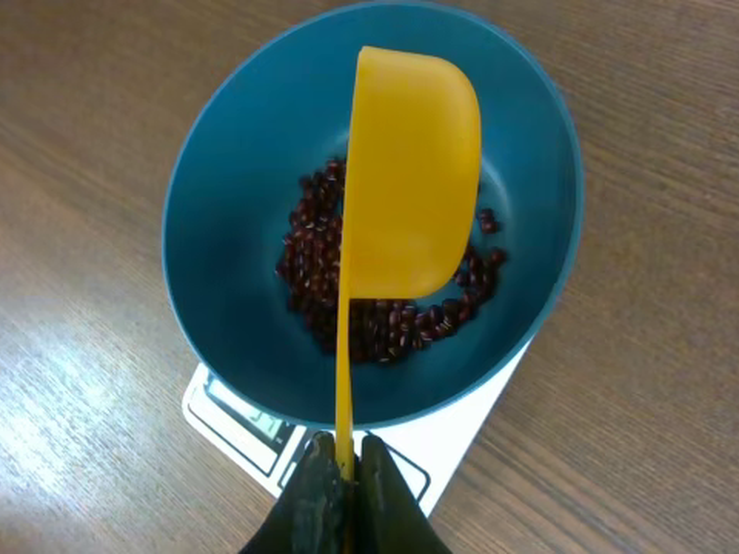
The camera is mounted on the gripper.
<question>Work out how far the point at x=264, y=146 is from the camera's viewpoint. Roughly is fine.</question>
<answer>25 centimeters</answer>
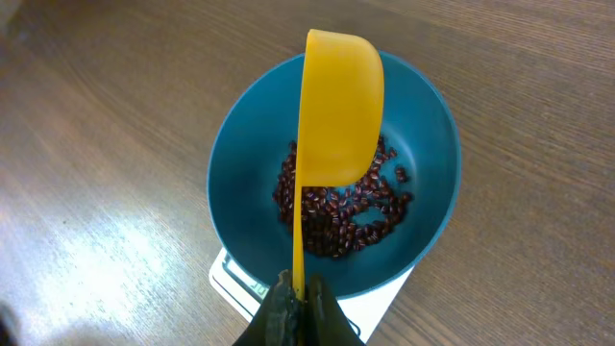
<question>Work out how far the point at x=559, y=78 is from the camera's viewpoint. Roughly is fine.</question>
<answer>26 centimeters</answer>
